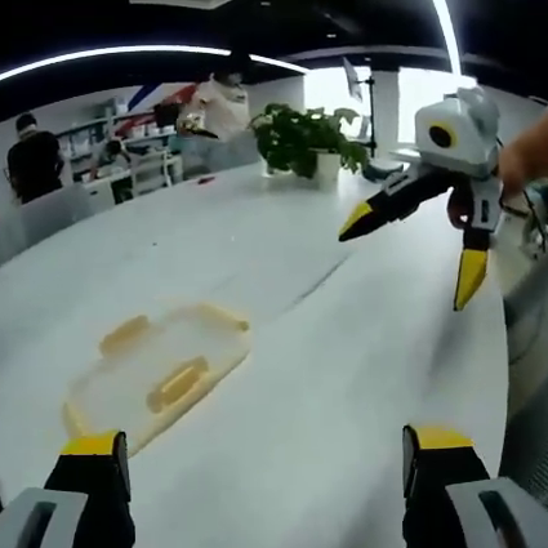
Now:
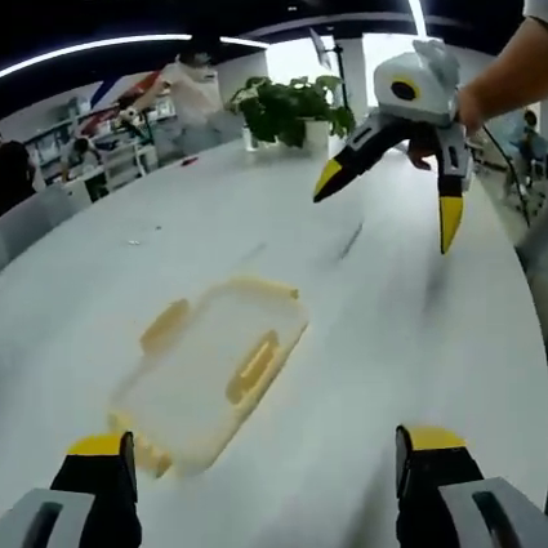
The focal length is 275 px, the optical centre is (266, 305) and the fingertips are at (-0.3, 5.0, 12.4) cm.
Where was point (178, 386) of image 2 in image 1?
[123, 390]
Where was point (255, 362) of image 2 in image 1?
[177, 382]
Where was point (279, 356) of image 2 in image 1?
[207, 380]
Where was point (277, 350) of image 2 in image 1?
[205, 374]
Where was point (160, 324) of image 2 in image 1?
[119, 334]
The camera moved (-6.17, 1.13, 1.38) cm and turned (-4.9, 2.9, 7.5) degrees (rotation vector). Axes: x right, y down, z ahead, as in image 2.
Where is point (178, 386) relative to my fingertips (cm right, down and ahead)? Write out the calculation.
In image 1: (123, 390)
Lens distortion: too large to triangulate
Depth ≈ 20.9 cm
Right of the camera ≈ -7.2 cm
Down from the camera ≈ 6.6 cm
Offset = (right, down, depth) − fingertips = (-7.2, 6.6, 20.9) − (-0.3, 5.0, 12.4) = (-6.9, 1.6, 8.5) cm
Is that point where the fingertips would close? no
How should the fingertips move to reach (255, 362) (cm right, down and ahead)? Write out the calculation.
In image 1: (177, 382)
Lens distortion: too large to triangulate
Depth ≈ 17.9 cm
Right of the camera = (x − centre x) × depth ÷ focal length = (255 − 266) × 17.9 ÷ 275 = -0.7 cm
Down from the camera = (y − centre y) × depth ÷ focal length = (362 − 305) × 17.9 ÷ 275 = 3.7 cm
Offset = (right, down, depth) − fingertips = (-0.7, 3.7, 17.9) − (-0.3, 5.0, 12.4) = (-0.4, -1.3, 5.5) cm
Is that point where the fingertips would close? no
